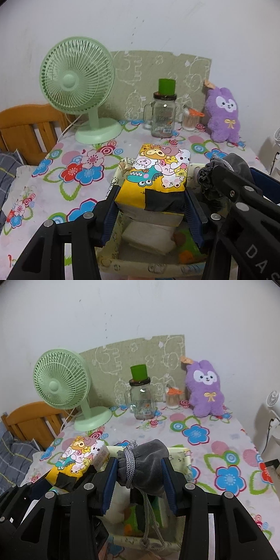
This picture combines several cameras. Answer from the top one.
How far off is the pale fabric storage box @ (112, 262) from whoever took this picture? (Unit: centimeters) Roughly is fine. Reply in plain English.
The range from the camera to the pale fabric storage box @ (112, 262) is 9 cm.
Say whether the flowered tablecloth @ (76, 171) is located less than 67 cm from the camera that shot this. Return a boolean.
true
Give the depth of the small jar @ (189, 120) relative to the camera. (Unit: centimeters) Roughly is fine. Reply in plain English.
Seen from the camera, the small jar @ (189, 120) lies at a depth of 49 cm.
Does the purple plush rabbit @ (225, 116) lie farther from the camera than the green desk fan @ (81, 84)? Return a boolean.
true
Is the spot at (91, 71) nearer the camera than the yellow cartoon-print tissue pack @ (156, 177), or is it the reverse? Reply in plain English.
Checking the spot at (91, 71) against the yellow cartoon-print tissue pack @ (156, 177), the one with less depth is the yellow cartoon-print tissue pack @ (156, 177).
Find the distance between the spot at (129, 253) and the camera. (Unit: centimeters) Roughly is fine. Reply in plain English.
From where the picture was taken, the spot at (129, 253) is about 16 cm away.
